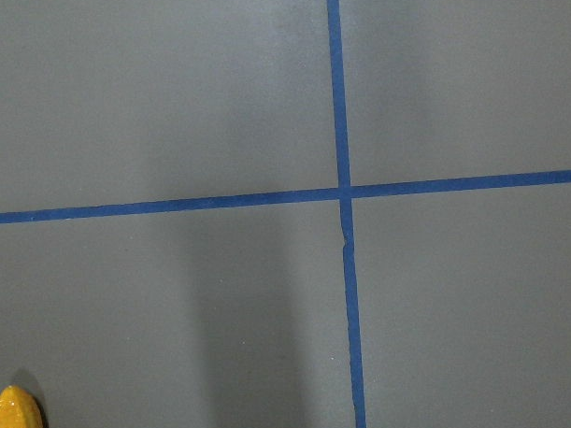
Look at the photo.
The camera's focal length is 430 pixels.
- Compute the depth of the spot at column 108, row 359 in camera coordinates. Tell me briefly.
- Approximately 39.5 cm.
- How far off is the spot at column 94, row 362 from whoever took this picture? Tell me briefly.
- Roughly 39.7 cm.
- Estimate how far from the lens the spot at column 103, row 157 is. Tell me briefly.
- Roughly 39.0 cm.
